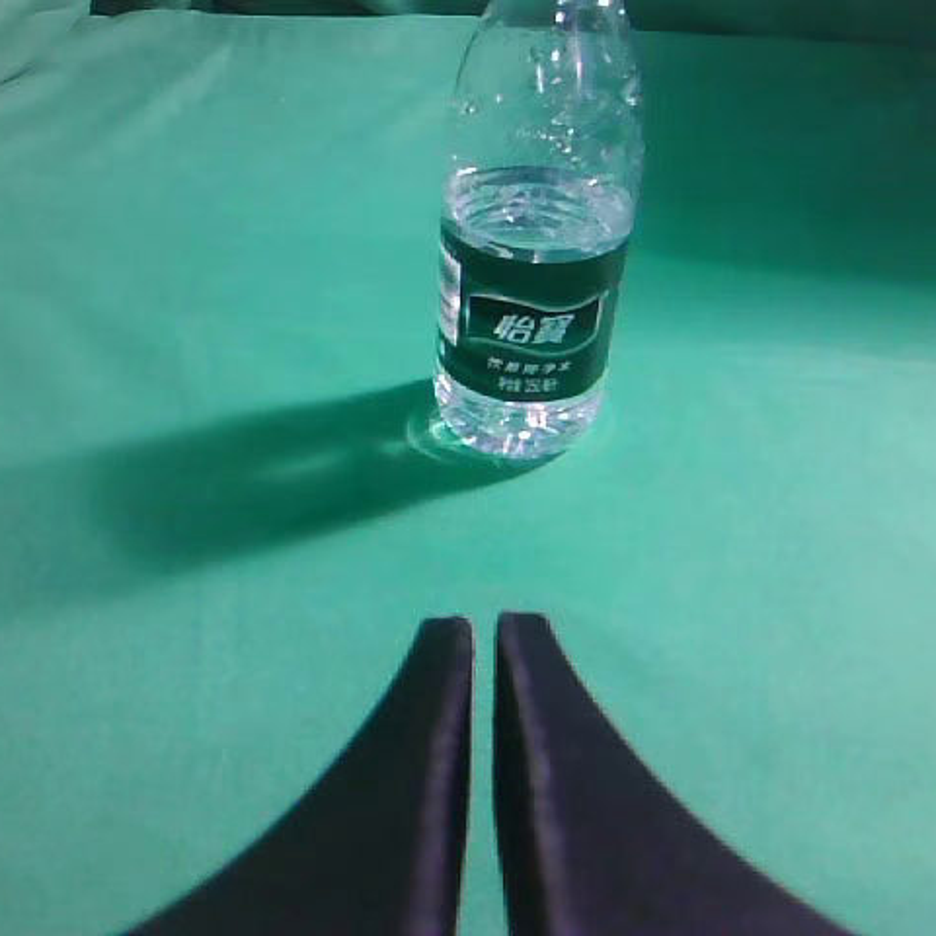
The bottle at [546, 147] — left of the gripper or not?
nope
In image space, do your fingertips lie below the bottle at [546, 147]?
yep
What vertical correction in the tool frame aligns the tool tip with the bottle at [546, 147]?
up by 5.2 cm
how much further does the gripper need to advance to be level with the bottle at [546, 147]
around 17.9 cm
